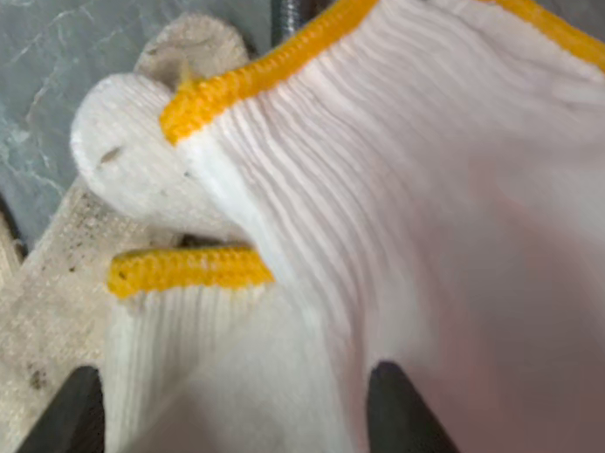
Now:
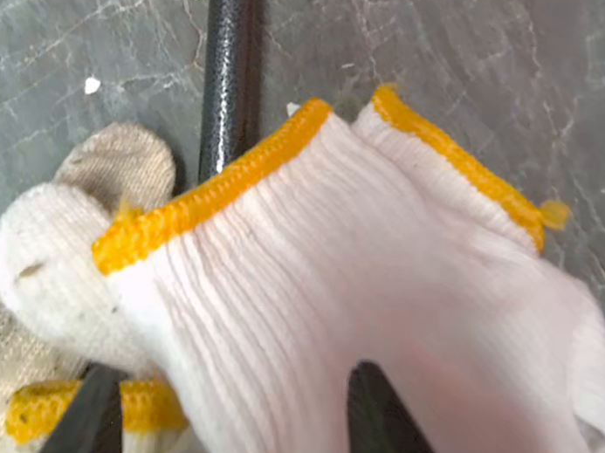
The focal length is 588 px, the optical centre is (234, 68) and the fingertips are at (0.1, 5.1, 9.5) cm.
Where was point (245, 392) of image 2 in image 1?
[322, 242]
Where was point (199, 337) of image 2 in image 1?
[272, 193]
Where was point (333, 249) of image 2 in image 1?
[403, 107]
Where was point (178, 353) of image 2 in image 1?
[252, 208]
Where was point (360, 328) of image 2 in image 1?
[438, 179]
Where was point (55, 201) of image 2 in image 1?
[124, 89]
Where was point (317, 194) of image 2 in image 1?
[380, 58]
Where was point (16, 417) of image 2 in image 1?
[115, 275]
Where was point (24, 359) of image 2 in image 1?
[121, 236]
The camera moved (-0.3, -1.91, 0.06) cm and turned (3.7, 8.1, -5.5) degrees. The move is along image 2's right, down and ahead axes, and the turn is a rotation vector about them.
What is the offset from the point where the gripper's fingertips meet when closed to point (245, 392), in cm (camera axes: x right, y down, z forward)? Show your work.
In image 1: (322, 242)
Lens distortion: small, but non-square pixels can throw off triangulation
Estimated depth ≈ 10.9 cm
Right of the camera ≈ 0.2 cm
Down from the camera ≈ 5.6 cm
Offset = (right, down, depth) - fingertips = (0.2, 5.6, 10.9) - (0.1, 5.1, 9.5) = (0.1, 0.5, 1.4) cm
If I closed now, would that point be between the fingertips? maybe
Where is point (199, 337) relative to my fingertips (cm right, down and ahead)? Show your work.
In image 1: (272, 193)
Lens distortion: small, but non-square pixels can throw off triangulation
Estimated depth ≈ 11.1 cm
Right of the camera ≈ -0.7 cm
Down from the camera ≈ 4.7 cm
Offset = (right, down, depth) - fingertips = (-0.7, 4.7, 11.1) - (0.1, 5.1, 9.5) = (-0.8, -0.4, 1.6) cm
If I closed now, would that point be between the fingertips? no
